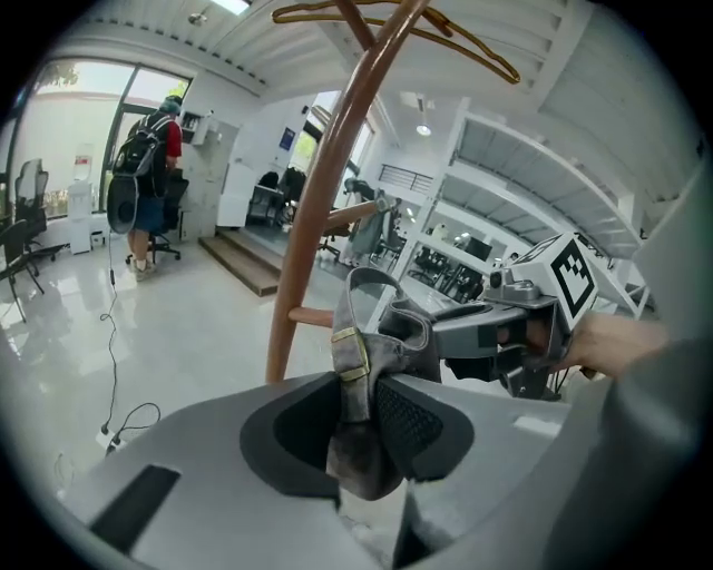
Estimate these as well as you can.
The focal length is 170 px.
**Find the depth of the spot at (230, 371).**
approximately 80.0 centimetres

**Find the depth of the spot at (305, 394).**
approximately 7.4 centimetres

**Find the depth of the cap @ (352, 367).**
approximately 10.1 centimetres

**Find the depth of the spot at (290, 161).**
approximately 318.7 centimetres

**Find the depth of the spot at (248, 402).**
approximately 5.6 centimetres

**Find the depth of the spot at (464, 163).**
approximately 115.6 centimetres

